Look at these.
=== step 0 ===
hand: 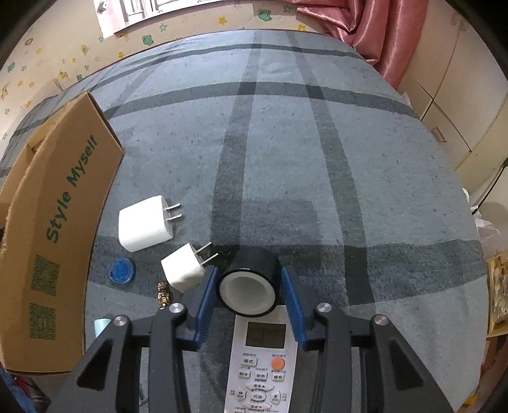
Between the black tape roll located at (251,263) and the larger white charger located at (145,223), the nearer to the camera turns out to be the black tape roll.
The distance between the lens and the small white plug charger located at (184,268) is 0.138 m.
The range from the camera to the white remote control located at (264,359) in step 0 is 0.113 m.
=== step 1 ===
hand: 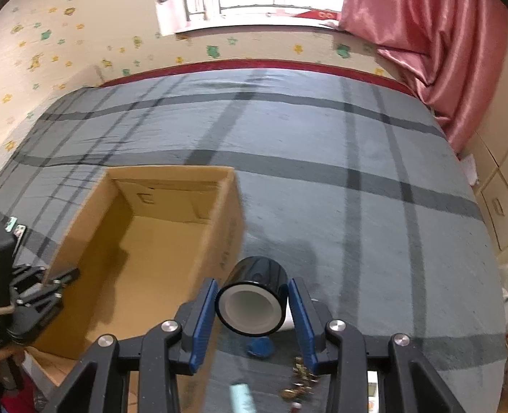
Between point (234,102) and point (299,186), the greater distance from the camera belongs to point (234,102).
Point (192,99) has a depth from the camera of 0.639 m.
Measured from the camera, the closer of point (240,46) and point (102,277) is point (102,277).
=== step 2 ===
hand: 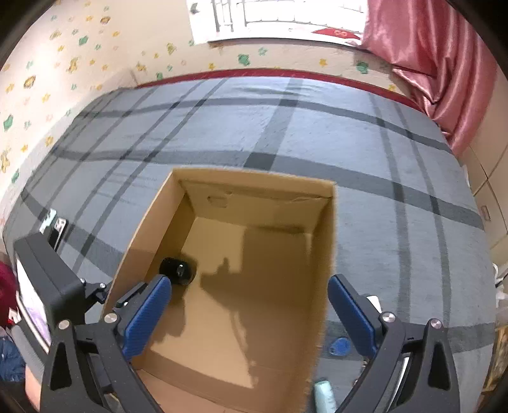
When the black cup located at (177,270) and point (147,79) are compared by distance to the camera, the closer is the black cup located at (177,270).
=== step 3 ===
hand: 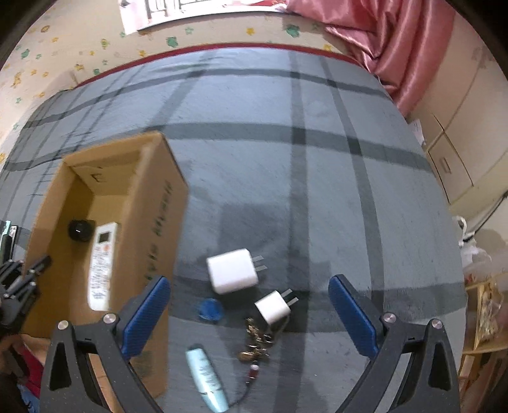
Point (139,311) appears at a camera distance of 0.072 m.
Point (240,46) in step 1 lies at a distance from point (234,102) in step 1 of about 0.688 m.
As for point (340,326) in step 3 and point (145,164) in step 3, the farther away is point (340,326) in step 3.
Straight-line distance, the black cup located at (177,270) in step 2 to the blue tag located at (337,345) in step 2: 0.241 m.
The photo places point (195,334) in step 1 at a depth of 0.069 m.
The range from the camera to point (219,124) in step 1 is 0.529 m.
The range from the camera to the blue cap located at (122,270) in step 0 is 0.155 m.
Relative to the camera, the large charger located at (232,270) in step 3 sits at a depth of 0.216 m.
